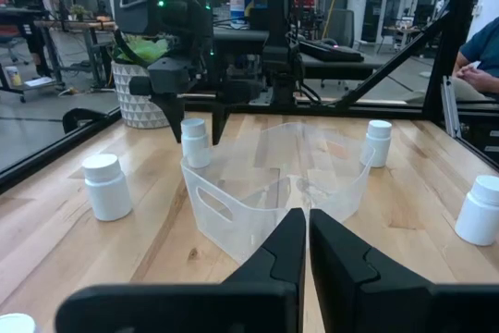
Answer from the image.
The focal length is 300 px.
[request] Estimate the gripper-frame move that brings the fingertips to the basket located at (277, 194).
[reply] It's 1.4cm to the left, 11.2cm down and 26.9cm forward.
